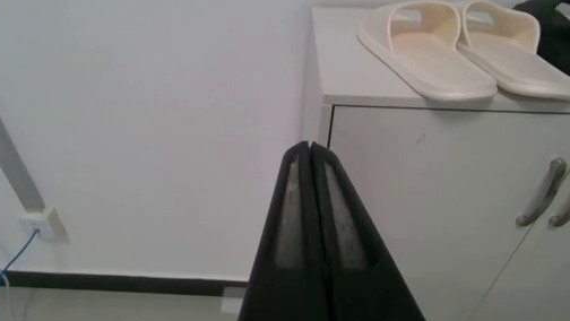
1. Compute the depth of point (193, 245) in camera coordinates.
23.6 in
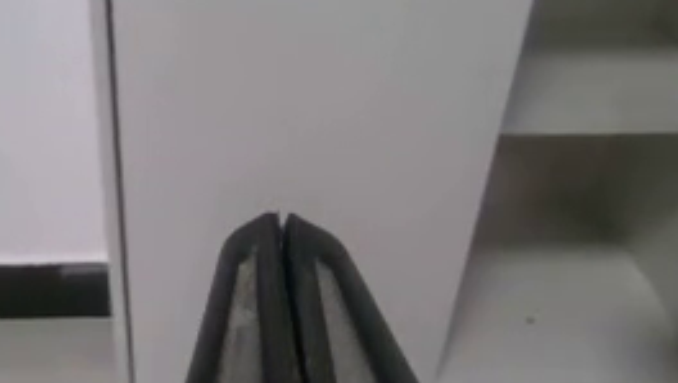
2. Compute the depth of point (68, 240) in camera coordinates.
22.7 in
